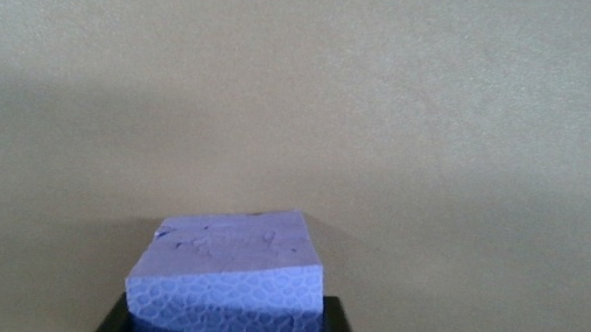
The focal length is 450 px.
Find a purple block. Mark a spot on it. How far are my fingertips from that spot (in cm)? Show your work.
Where the fingertips would meet: pixel (230, 330), depth ≈ 16.4 cm
Purple block: pixel (225, 288), depth ≈ 13.3 cm
Forward = object depth − fingertip depth = 13.3 − 16.4 = -3.1 cm
Right of the fingertips ≈ 0.0 cm
Down from the fingertips ≈ -2.4 cm
Straight-line distance = √(forward² + right² + down²) = √((-3.1)² + 0.0² + (-2.4)²) = 3.9 cm
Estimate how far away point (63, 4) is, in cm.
17.9
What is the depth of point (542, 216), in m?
0.197
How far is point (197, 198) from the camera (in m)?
0.192
